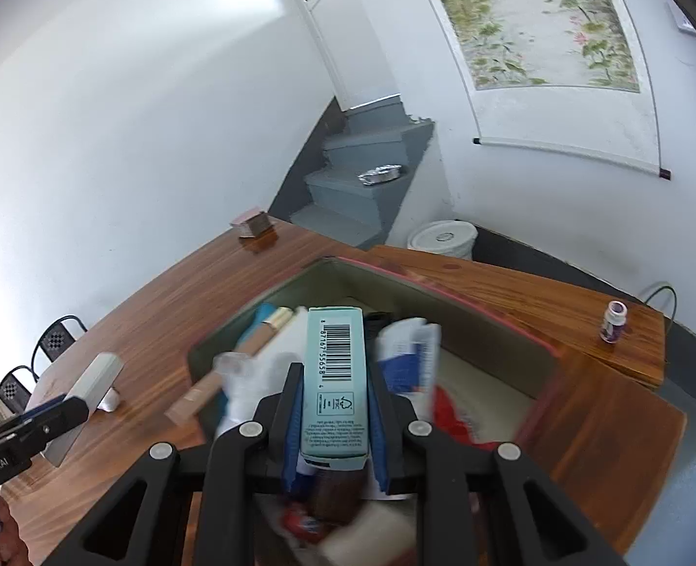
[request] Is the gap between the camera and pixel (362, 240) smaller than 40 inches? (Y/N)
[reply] N
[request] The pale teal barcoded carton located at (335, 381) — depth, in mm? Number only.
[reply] 97
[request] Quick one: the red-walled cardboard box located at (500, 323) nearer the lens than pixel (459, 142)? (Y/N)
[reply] Y
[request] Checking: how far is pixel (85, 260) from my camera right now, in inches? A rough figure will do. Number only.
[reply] 58
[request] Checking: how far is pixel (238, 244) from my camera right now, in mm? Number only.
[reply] 679
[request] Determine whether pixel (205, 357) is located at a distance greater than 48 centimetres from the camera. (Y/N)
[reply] N
